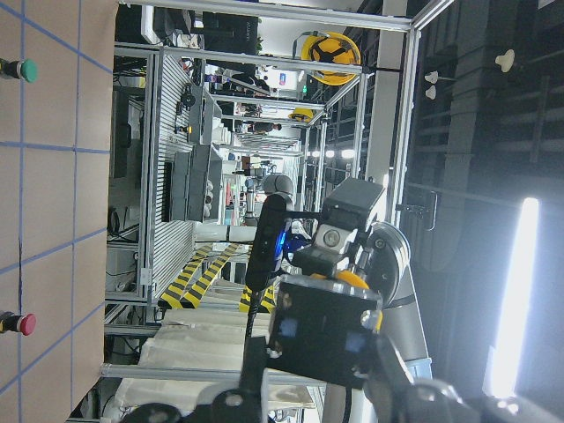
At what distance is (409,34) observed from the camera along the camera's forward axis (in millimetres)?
1257

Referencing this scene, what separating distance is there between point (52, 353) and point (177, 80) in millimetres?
1535

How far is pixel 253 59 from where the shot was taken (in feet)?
5.931

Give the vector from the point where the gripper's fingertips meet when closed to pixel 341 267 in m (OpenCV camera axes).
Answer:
(0.020, -0.027, 0.072)

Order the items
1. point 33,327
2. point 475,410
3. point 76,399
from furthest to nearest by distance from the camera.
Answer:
point 76,399
point 33,327
point 475,410

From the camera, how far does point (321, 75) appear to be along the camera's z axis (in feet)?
6.297

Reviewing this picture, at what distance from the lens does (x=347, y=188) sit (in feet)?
0.856

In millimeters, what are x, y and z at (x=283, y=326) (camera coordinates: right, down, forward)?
(0, 40, 143)

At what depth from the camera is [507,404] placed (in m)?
0.106

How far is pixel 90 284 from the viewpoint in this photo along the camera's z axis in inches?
47.19

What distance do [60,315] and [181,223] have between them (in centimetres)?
148.3

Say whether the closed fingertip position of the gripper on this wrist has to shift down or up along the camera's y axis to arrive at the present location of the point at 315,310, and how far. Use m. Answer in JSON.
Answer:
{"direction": "up", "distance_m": 0.023}

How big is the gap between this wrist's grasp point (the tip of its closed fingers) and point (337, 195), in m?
0.110

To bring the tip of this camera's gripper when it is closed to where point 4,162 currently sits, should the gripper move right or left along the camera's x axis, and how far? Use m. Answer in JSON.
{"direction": "left", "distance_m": 0.531}

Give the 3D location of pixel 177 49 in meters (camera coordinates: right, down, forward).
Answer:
(-0.475, -0.727, 1.818)

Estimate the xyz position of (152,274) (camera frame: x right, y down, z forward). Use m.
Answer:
(-0.613, 0.285, 1.895)

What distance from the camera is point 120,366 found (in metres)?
1.343

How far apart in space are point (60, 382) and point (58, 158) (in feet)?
1.884

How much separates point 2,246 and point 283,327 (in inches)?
32.16

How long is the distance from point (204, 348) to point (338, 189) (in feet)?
7.868

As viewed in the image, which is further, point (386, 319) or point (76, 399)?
point (76, 399)

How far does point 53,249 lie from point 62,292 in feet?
0.420

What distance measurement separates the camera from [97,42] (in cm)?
111.4

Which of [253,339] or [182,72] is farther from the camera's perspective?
[182,72]

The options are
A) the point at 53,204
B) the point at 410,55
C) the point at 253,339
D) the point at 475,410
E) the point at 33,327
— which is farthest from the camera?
the point at 410,55

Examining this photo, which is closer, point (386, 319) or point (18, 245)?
point (386, 319)

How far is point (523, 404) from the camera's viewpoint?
0.106 m
